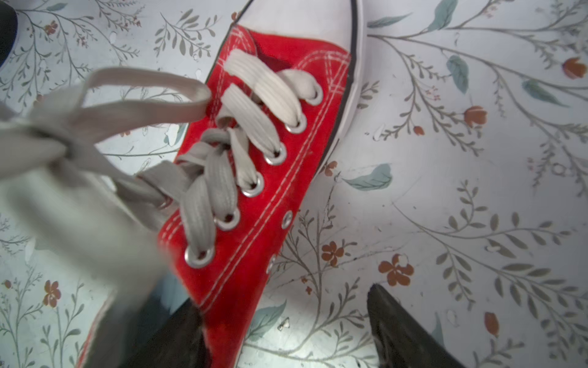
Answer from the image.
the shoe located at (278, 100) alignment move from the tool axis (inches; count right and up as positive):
[+0, +3]
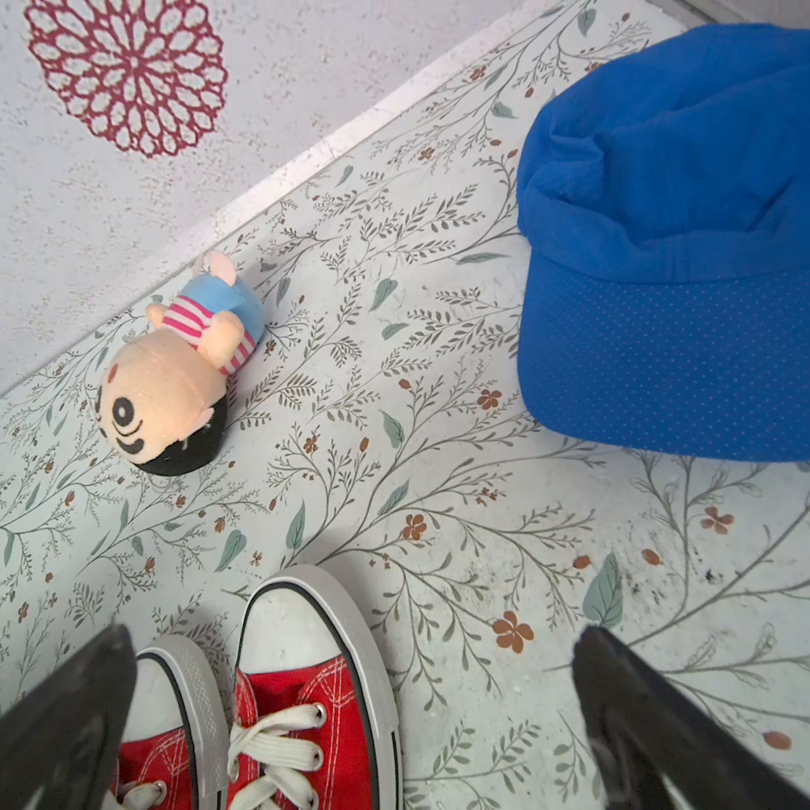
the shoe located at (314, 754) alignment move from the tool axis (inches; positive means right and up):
[-1, -6]
